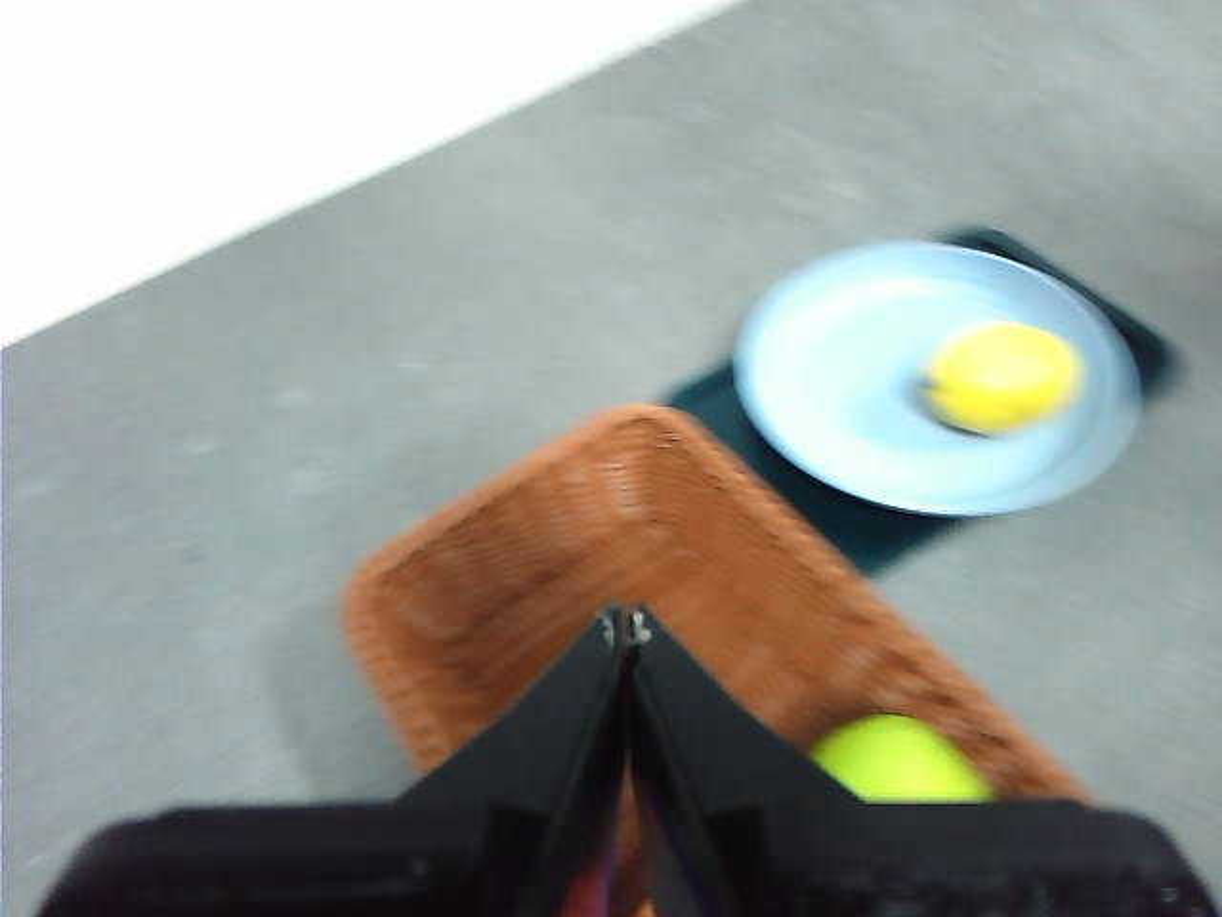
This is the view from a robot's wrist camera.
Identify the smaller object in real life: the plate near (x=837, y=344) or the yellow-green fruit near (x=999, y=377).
The yellow-green fruit.

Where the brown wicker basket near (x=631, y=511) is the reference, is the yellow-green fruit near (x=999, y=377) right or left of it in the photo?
Right.

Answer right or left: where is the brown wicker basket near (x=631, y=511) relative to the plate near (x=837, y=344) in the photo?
Left.

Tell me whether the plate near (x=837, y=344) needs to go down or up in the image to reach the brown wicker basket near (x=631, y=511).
Down.

